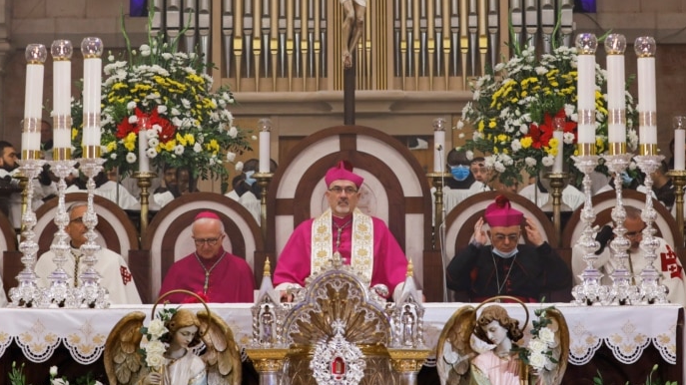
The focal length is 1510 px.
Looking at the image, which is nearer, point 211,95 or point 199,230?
point 199,230

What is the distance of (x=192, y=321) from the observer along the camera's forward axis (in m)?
6.99

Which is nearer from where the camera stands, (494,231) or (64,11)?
(494,231)

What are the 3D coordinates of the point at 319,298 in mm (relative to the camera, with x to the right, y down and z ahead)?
(-111, 492, 7005)

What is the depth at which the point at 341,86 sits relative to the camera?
15.6 m

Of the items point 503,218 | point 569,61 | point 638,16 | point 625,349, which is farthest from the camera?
point 638,16

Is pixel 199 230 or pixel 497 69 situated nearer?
pixel 199 230

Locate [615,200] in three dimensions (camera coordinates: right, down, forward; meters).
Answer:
(1.80, 0.06, 9.98)

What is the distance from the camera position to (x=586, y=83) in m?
7.78

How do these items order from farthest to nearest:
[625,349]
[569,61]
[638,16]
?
1. [638,16]
2. [569,61]
3. [625,349]

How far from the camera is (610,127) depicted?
296 inches

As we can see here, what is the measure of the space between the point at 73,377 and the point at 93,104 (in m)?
1.38

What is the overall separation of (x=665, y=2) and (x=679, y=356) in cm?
911

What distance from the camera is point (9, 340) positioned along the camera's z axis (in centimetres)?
742

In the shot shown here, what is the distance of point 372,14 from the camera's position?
15633 millimetres

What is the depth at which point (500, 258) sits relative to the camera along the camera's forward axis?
29.6 ft

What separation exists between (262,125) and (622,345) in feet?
11.1

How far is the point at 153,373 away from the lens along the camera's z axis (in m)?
6.92

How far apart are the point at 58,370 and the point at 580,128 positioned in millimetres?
2915

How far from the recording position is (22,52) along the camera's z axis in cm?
1601

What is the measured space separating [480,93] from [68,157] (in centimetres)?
448

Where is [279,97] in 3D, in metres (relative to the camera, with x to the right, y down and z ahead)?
(-0.66, -0.98, 15.53)

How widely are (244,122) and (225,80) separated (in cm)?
51
